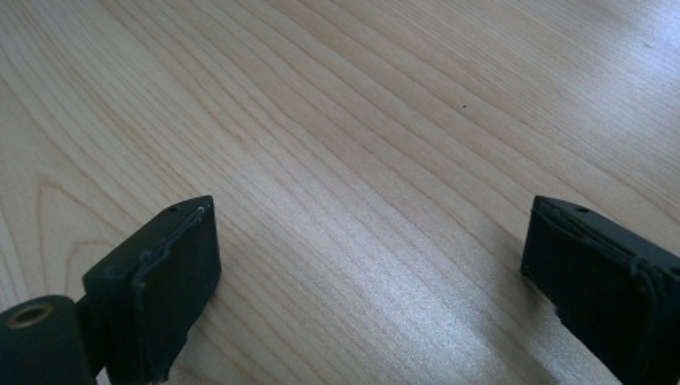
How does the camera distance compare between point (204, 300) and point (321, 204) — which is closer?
point (204, 300)

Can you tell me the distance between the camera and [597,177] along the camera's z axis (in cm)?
11.4

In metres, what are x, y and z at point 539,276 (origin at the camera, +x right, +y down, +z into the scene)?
(0.049, 0.021, 0.084)

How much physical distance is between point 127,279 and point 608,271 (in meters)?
0.082

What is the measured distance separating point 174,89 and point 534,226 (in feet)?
0.423

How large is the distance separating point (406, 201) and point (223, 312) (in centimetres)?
6.2

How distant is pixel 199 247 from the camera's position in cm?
7.7

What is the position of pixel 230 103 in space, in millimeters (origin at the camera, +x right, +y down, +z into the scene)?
(-40, -33, 129)

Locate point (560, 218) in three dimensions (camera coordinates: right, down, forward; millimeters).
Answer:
(47, 6, 73)

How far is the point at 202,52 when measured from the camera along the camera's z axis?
0.142 metres

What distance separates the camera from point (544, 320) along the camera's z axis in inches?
3.68

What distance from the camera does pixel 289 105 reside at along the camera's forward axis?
128 millimetres

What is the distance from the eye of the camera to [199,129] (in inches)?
4.86

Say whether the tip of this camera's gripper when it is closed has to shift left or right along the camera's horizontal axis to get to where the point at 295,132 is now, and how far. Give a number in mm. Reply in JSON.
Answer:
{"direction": "left", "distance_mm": 24}

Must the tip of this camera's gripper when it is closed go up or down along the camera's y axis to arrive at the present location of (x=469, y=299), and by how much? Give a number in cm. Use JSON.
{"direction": "down", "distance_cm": 2.3}

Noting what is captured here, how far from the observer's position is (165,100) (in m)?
0.130

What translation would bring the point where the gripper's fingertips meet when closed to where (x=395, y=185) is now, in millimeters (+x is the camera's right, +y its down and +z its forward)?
(9, -9, 0)

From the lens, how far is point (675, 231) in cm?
10.5

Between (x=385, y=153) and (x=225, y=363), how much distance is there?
0.257 feet

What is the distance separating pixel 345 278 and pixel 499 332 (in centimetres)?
4.3

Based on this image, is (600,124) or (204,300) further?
(600,124)

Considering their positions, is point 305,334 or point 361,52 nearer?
point 305,334

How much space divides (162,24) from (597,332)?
0.180 metres

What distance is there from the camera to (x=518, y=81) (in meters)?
0.133

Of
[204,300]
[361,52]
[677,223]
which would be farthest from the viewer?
[361,52]

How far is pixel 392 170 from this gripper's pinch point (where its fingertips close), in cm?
1.6

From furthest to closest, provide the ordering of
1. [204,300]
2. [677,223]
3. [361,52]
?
[361,52] → [677,223] → [204,300]
